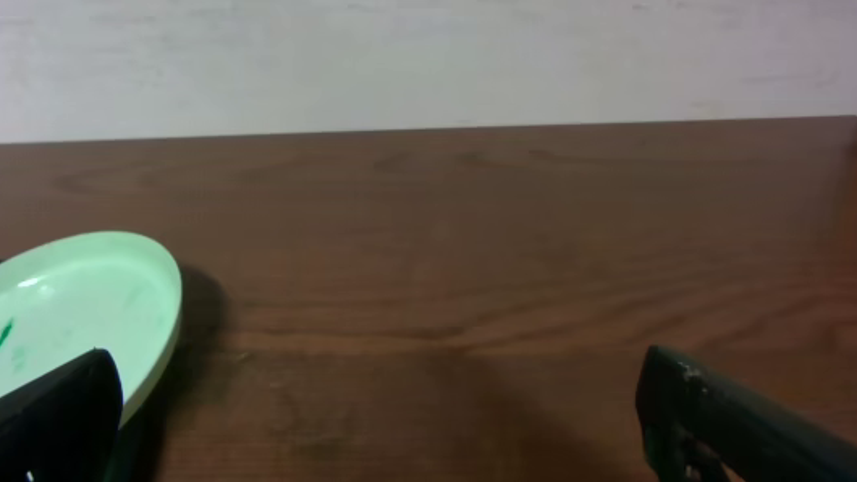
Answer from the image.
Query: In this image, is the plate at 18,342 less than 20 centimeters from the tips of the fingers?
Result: No.
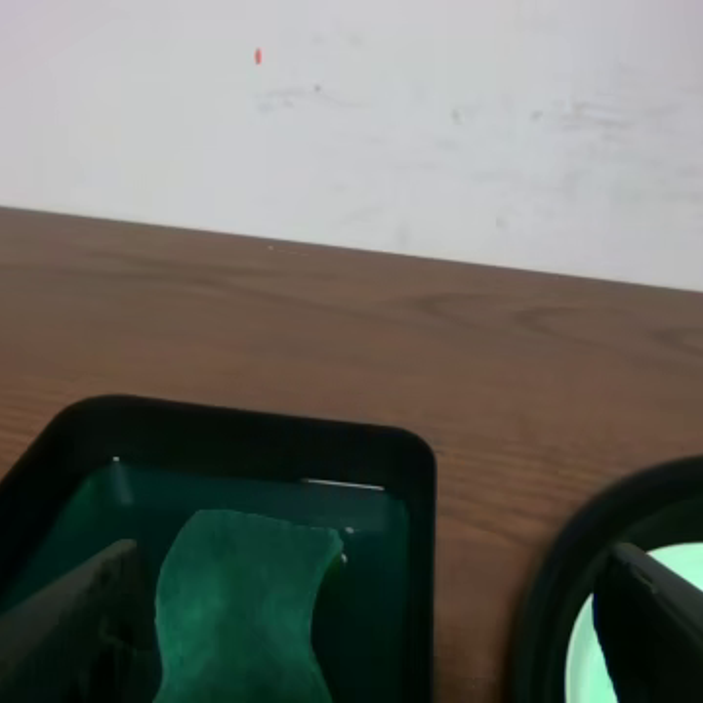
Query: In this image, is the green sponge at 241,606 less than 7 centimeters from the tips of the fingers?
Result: No.
